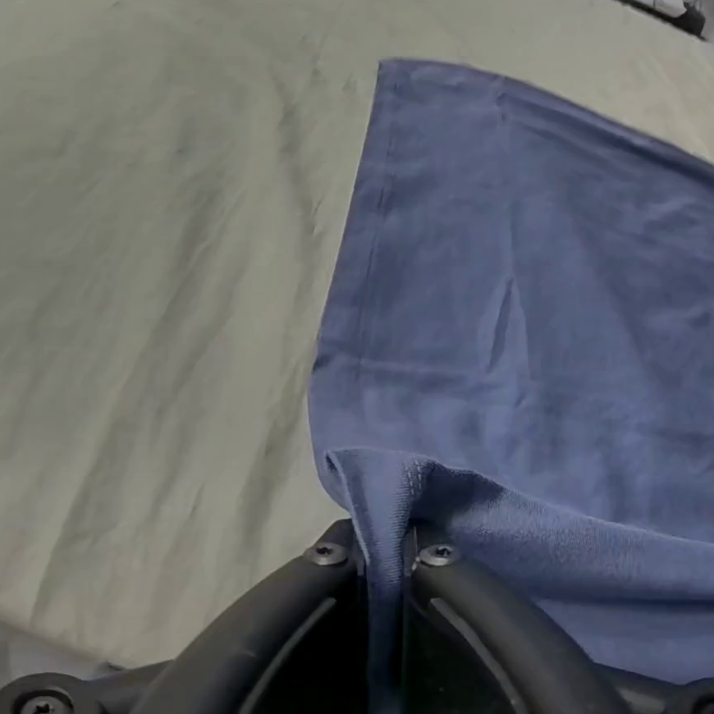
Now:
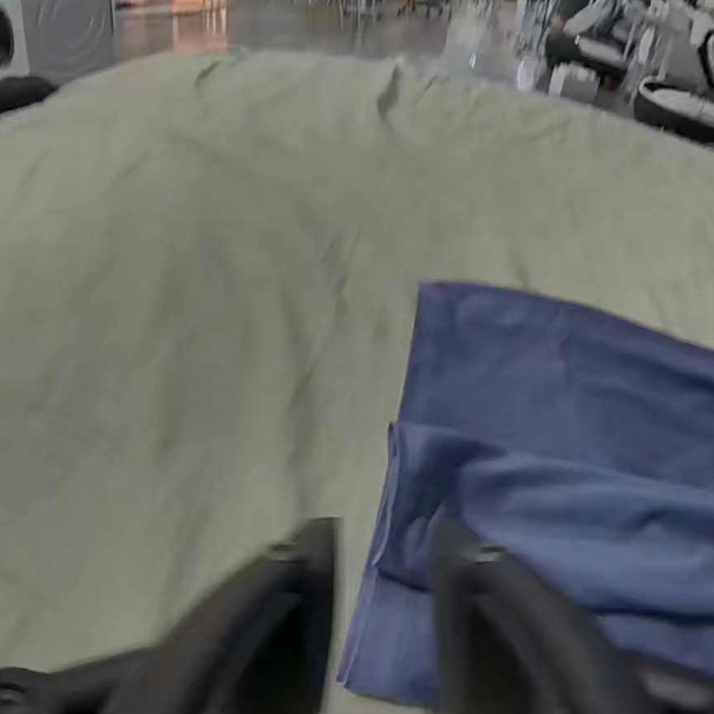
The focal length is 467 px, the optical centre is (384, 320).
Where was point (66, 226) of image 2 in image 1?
[65, 45]
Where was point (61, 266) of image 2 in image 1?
[67, 69]
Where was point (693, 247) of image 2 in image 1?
[621, 70]
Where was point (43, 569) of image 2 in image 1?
[71, 249]
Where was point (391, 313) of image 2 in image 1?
[357, 76]
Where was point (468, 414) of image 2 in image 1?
[423, 132]
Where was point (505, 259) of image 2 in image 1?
[453, 51]
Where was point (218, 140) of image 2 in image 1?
out of view
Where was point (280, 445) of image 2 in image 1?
[274, 146]
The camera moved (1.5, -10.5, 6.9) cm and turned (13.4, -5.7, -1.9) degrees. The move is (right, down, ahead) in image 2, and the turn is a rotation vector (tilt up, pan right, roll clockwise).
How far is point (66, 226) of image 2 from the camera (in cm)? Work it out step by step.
Same point in image 1: (65, 45)
Lens distortion: too large to triangulate
Depth ≈ 34.3 cm
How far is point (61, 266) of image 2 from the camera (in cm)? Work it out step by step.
Same point in image 1: (67, 69)
Lens distortion: too large to triangulate
Depth ≈ 30.5 cm
